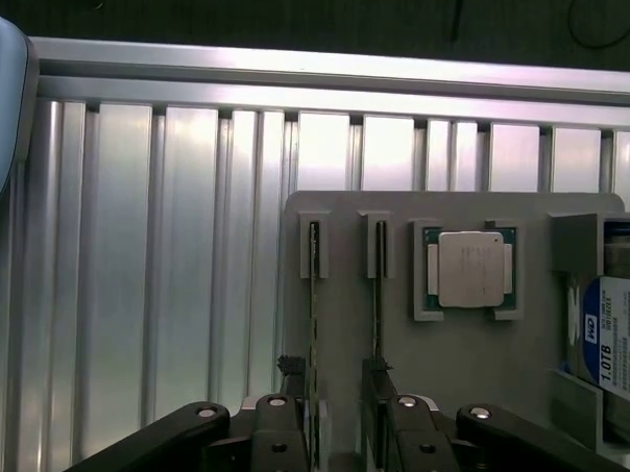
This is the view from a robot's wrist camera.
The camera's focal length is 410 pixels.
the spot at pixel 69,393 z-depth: 9.5 in.
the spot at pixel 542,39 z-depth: 44.3 in.
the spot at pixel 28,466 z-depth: 9.5 in.
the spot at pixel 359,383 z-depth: 9.4 in.
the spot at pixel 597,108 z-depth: 10.1 in.
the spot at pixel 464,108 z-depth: 10.0 in.
